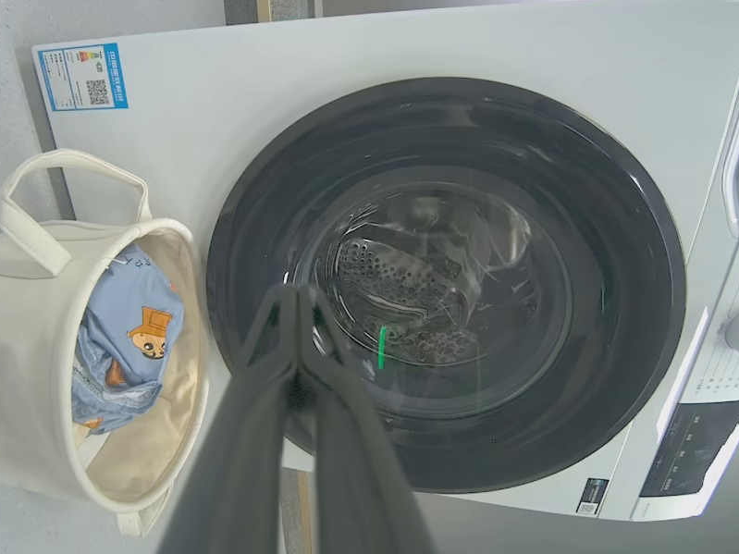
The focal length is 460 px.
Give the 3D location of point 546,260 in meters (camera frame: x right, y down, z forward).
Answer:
(0.184, -0.018, 0.509)

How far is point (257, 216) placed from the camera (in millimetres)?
470

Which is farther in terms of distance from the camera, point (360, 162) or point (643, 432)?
point (643, 432)

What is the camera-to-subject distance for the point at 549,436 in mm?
552

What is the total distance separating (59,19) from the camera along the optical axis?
48.5 centimetres

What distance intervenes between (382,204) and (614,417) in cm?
33.0

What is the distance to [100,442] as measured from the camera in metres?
0.500

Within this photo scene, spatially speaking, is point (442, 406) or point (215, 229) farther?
point (442, 406)

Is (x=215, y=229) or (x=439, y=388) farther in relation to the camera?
(x=439, y=388)

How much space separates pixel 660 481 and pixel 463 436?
256 mm

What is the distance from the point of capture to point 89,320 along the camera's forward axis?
37.3 centimetres

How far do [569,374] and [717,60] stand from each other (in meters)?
0.322

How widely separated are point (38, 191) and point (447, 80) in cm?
46.3

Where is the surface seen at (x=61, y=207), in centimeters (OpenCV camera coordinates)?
(-37.6, -8.3, 50.8)

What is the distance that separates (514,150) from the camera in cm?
42.4

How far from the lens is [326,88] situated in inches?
16.94

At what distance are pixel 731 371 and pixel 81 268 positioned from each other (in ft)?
2.159

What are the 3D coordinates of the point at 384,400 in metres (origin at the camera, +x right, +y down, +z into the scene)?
(0.016, 0.156, 0.595)

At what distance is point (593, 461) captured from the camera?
2.017 ft

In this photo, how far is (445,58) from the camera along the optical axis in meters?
0.415

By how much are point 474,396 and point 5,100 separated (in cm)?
63.3
